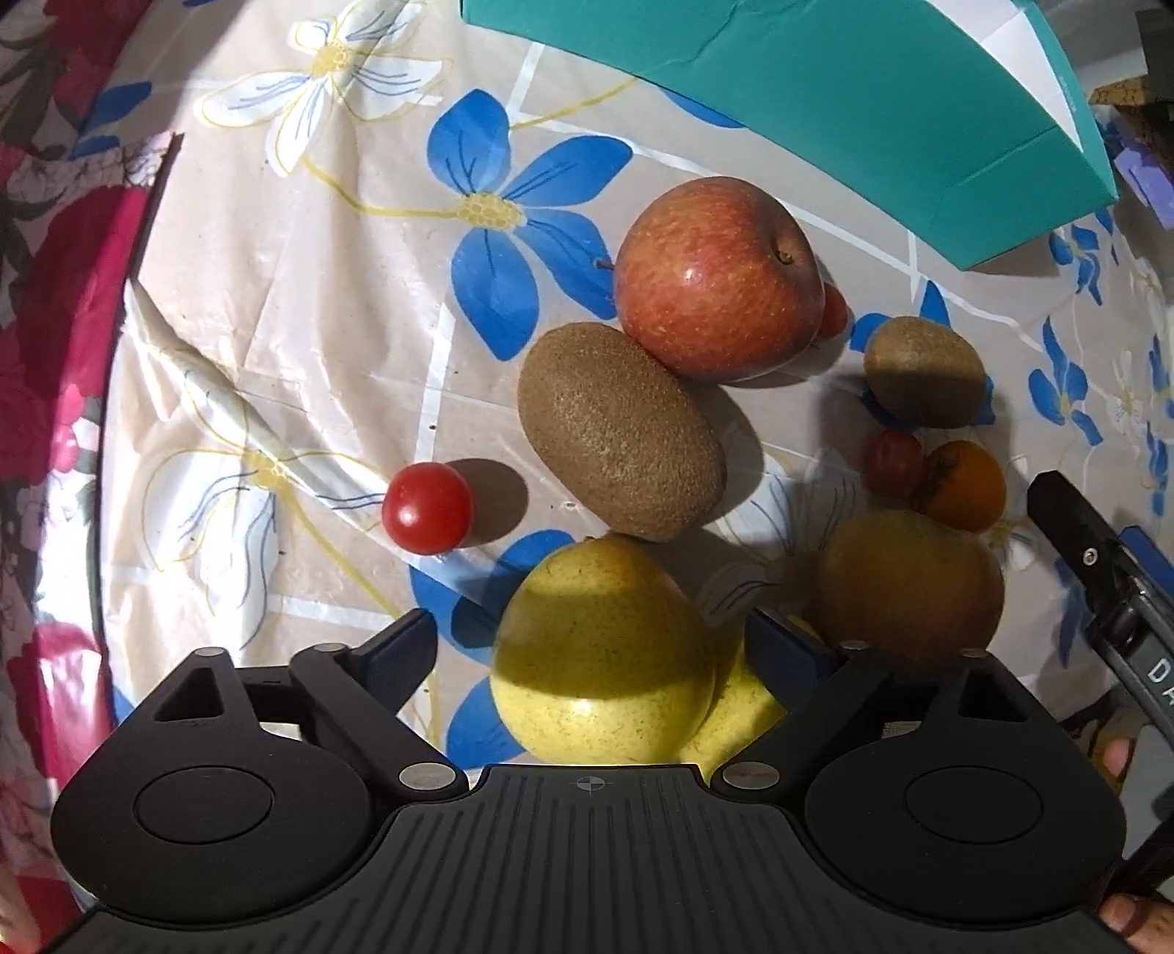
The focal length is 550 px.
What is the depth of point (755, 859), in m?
0.047
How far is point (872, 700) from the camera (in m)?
0.078
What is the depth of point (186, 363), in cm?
14.7
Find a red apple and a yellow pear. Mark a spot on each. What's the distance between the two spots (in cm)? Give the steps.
Red apple: at (719, 286), depth ≈ 13.4 cm
Yellow pear: at (601, 674), depth ≈ 12.3 cm
Offset across the image ≈ 10.1 cm
Depth offset = 13.4 - 12.3 = 1.1 cm
Straight-line distance = √(offset across the image² + depth offset²) = √(10.1² + 1.1²) = 10.2 cm
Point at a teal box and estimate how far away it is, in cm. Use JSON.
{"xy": [907, 100], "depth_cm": 14.6}
